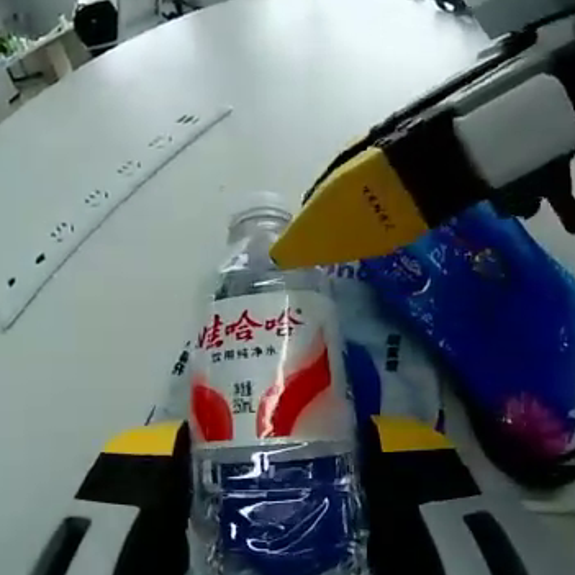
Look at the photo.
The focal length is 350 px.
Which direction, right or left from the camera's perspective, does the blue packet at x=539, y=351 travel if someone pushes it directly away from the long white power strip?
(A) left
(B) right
(B)
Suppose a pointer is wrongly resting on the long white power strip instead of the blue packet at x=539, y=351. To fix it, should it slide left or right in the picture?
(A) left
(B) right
(B)
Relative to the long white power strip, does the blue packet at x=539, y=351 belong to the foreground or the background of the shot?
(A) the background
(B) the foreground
(B)
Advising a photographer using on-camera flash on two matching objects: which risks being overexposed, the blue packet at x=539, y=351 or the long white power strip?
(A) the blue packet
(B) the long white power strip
(A)
